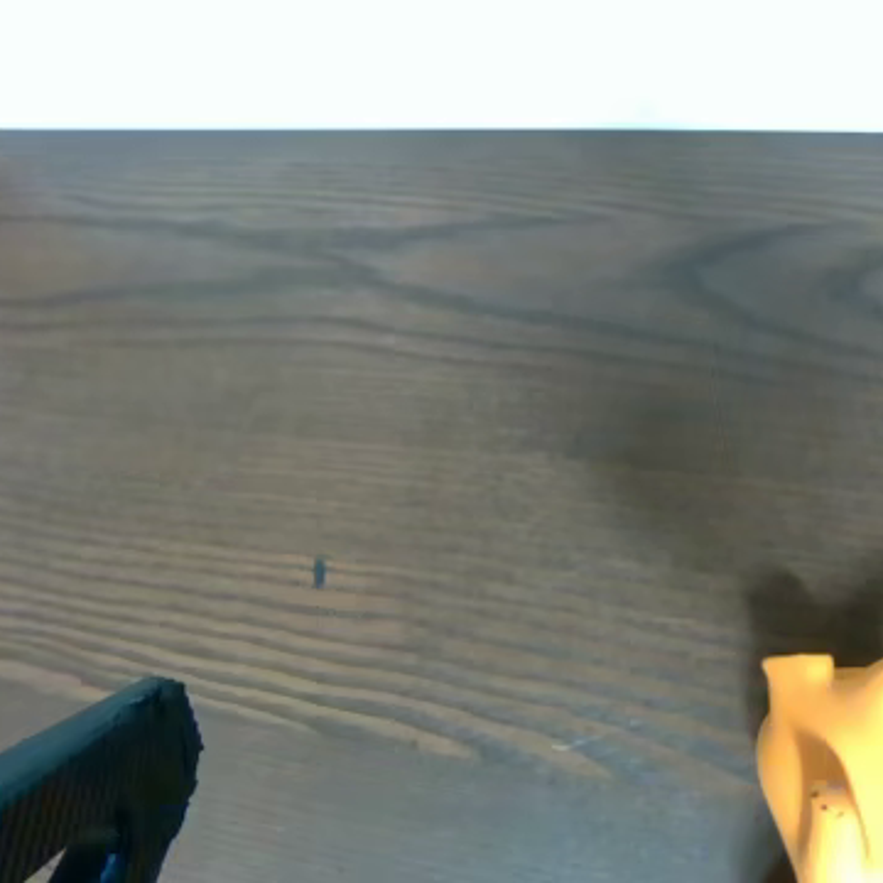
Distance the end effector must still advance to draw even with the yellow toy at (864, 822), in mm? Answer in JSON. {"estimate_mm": 106}
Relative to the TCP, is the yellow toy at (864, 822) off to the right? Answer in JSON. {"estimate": true}
